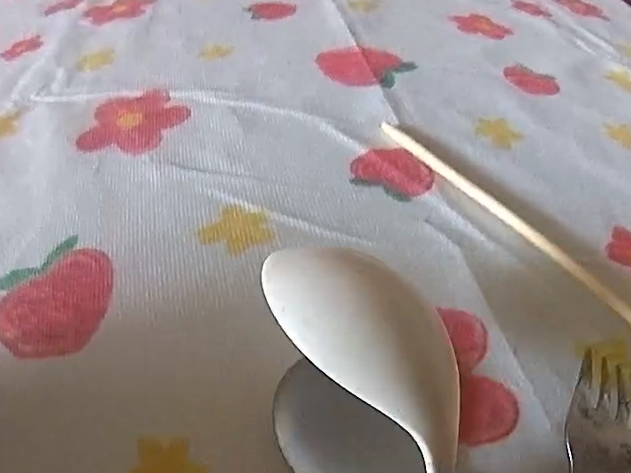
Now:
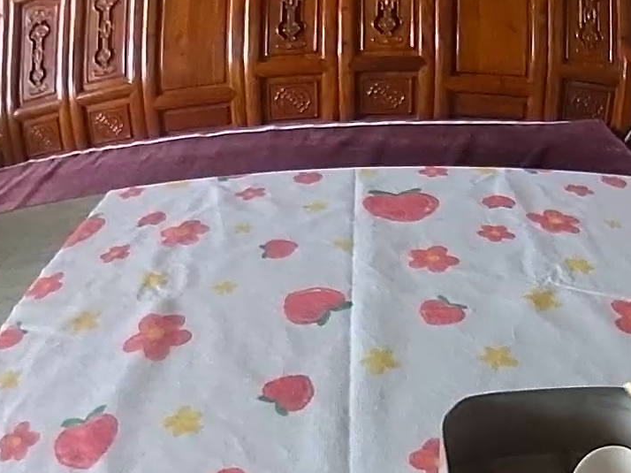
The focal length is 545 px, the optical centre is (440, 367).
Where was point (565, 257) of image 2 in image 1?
[84, 54]
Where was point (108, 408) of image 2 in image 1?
out of view
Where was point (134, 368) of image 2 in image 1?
out of view
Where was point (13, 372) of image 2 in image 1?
out of view
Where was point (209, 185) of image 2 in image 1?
out of view
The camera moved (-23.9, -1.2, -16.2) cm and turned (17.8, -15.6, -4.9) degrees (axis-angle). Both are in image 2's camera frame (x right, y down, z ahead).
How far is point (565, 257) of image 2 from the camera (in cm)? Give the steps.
Same point in image 1: (84, 54)
Lens distortion: too large to triangulate
Depth by eye ≈ 48.9 cm
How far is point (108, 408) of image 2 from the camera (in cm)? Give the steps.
Same point in image 1: out of view, so can't triangulate
Depth by eye ≈ 32.0 cm
